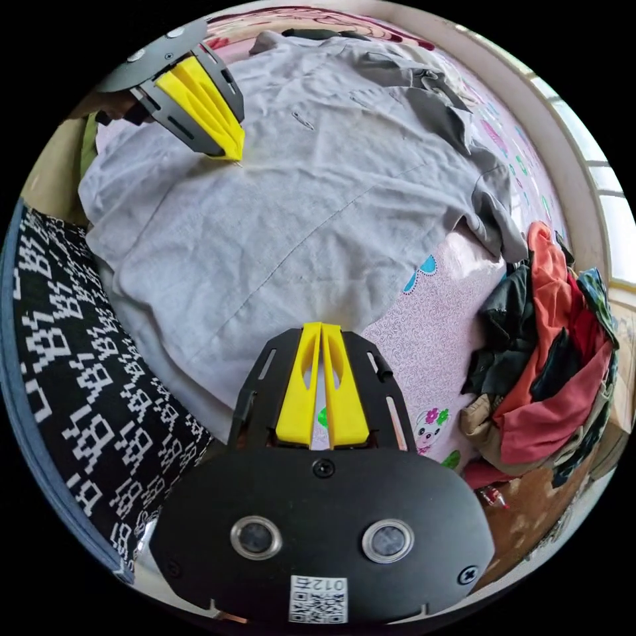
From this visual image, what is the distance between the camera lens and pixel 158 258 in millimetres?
143

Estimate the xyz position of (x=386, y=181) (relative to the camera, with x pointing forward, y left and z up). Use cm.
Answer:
(18.6, -8.5, 17.8)

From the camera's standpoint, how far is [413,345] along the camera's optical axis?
25.4 cm

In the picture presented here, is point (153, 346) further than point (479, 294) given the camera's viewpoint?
No

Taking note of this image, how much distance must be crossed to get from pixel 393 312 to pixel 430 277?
3.32 inches

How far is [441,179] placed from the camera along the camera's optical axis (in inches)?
8.60

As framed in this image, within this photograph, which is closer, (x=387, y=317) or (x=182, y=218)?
(x=182, y=218)

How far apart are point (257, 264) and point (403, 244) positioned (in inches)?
7.12

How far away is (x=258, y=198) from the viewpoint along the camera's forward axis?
165mm

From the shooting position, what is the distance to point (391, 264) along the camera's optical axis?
0.211 m

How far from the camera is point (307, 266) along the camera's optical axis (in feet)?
0.603

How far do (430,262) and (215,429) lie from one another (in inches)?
15.47

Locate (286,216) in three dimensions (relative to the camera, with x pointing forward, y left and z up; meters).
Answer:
(0.176, 0.035, 0.113)

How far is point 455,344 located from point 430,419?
15.5cm

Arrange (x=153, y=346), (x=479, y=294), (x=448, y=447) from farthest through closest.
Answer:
(x=448, y=447), (x=479, y=294), (x=153, y=346)

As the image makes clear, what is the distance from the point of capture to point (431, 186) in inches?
8.26

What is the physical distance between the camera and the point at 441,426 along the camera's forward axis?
1.027 ft

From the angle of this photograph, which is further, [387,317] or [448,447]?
[448,447]

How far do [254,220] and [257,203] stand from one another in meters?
0.020

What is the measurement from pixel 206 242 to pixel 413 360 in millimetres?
309

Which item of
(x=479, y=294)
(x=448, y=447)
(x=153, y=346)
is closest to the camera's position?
(x=153, y=346)

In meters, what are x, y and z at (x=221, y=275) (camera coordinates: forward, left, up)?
(0.165, 0.097, 0.046)

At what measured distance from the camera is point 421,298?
0.812 ft
